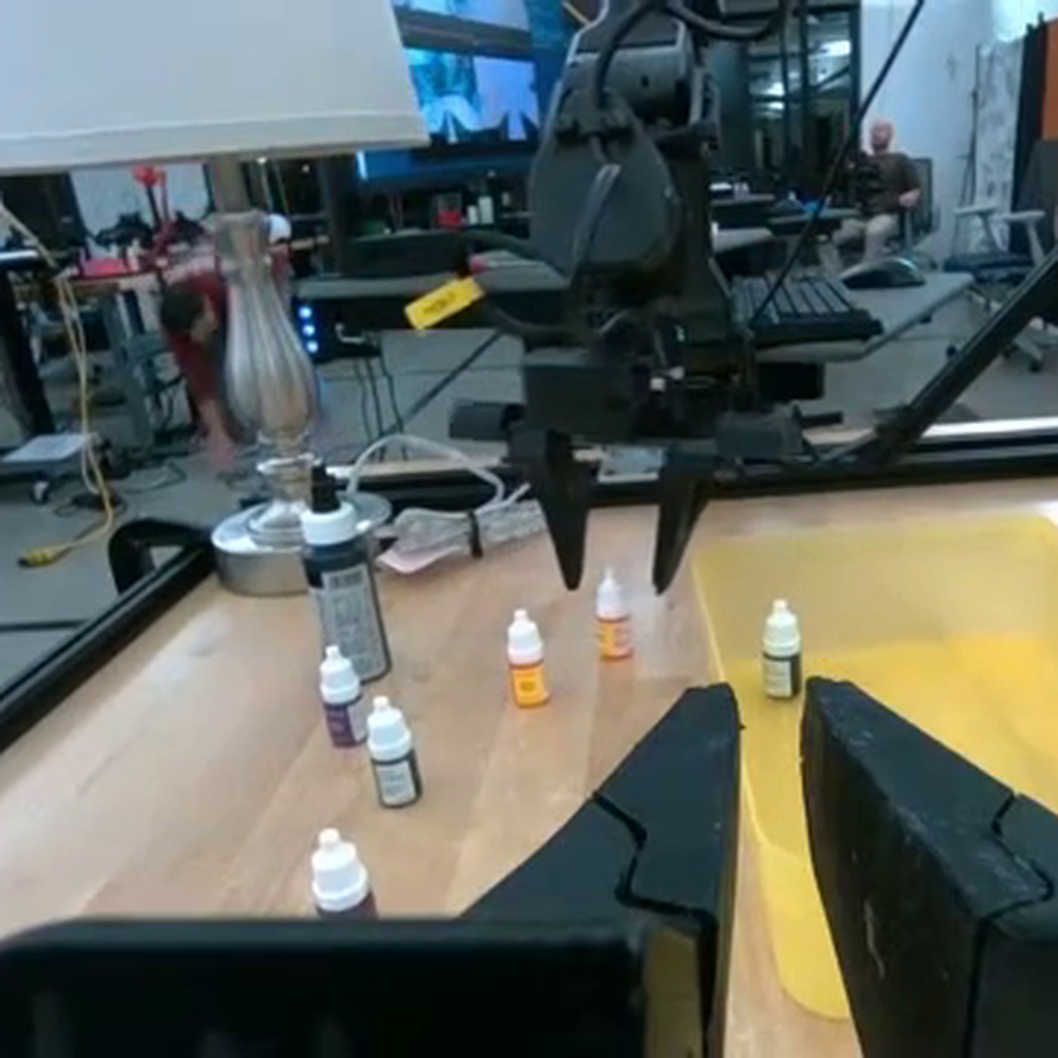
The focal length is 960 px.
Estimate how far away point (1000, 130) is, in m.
4.080
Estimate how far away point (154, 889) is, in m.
0.373
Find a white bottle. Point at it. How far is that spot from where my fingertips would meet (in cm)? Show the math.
Where the fingertips would meet: at (757, 705), depth: about 11.0 cm
White bottle: at (389, 739), depth: about 39.9 cm
Ahead = object depth - fingertip depth = 39.9 - 11.0 = 28.9 cm
Right of the fingertips: about -12.8 cm
Down from the fingertips: about 6.5 cm
Straight-line distance = sqrt(ahead^2 + right^2 + down^2) = sqrt(28.9^2 + (-12.8)^2 + 6.5^2) = 32.3 cm
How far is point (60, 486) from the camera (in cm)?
375.2
